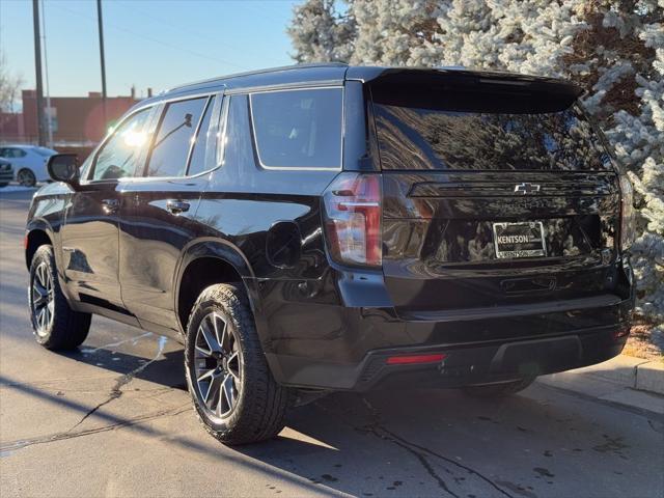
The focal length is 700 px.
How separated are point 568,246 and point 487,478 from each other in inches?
48.0

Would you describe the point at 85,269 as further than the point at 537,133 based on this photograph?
Yes

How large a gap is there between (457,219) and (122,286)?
256 cm

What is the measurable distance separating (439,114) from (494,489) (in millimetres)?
1815

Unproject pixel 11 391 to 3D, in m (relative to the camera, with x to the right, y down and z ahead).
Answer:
(-2.19, 0.98, 4.79)

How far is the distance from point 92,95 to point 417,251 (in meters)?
75.6

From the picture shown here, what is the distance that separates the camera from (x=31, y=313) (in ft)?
20.0

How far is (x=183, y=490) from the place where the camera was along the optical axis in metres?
3.35

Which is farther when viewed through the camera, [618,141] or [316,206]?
[618,141]

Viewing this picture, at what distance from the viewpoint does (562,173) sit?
138 inches

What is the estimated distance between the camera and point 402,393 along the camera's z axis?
4.83 m

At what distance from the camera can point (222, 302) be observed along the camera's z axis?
368 centimetres

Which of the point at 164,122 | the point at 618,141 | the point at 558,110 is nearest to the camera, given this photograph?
the point at 558,110

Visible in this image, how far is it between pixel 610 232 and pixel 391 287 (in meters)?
1.36

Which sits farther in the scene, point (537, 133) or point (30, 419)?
point (30, 419)

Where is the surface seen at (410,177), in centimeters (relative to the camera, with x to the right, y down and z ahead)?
(35, -31, 310)

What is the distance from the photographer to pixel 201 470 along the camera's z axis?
3.57 metres

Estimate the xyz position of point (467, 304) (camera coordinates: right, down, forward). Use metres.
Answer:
(0.61, 0.25, 3.17)

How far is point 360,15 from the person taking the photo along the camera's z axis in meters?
9.23

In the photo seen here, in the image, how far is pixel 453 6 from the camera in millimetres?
7805

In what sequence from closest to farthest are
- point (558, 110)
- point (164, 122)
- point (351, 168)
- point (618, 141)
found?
point (351, 168) < point (558, 110) < point (164, 122) < point (618, 141)

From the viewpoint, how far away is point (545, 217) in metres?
3.38

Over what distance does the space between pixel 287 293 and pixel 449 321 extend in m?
0.76
